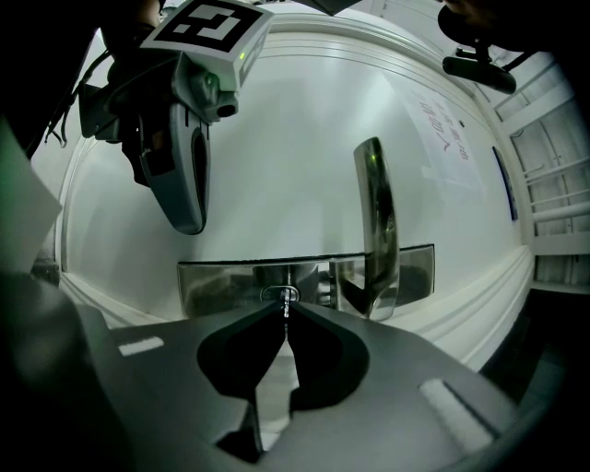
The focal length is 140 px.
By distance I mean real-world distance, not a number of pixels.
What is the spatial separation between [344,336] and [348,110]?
0.888 ft

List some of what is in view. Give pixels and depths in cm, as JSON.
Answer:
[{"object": "door", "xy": [295, 156], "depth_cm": 15.6}, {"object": "metal plate", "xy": [216, 282], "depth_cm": 13.1}, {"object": "handle", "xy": [373, 212], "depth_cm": 8.4}, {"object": "lock", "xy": [280, 295], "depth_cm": 12.8}]

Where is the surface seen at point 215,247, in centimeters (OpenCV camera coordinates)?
(-9.0, 1.6, 14.6)

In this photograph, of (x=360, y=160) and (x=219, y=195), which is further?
(x=219, y=195)

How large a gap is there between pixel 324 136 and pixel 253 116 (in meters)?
0.11

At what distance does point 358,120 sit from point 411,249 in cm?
19.6

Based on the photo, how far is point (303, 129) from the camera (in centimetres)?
16.0

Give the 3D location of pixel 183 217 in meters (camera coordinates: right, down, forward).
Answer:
(-0.088, -0.013, 0.093)

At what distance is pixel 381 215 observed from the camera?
0.263 feet

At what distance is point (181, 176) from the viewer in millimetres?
75

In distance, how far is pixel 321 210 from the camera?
0.493 ft

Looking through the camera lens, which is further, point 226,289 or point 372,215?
point 226,289

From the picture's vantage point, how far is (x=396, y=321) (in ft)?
0.41

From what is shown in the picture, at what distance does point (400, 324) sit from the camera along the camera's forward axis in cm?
12.4

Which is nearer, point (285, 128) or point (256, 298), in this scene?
point (256, 298)

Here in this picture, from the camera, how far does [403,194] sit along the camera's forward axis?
5.97 inches

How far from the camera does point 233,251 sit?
0.479 feet

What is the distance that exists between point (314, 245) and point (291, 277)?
0.04m
